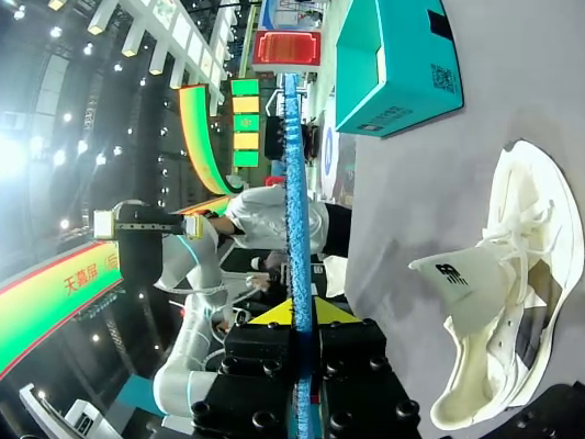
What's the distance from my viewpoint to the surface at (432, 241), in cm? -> 36.0
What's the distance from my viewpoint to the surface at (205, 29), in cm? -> 587.1
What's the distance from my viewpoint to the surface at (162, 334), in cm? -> 550.2
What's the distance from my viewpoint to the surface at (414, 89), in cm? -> 24.9
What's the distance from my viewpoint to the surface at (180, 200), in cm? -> 692.5
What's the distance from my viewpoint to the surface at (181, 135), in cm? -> 659.9
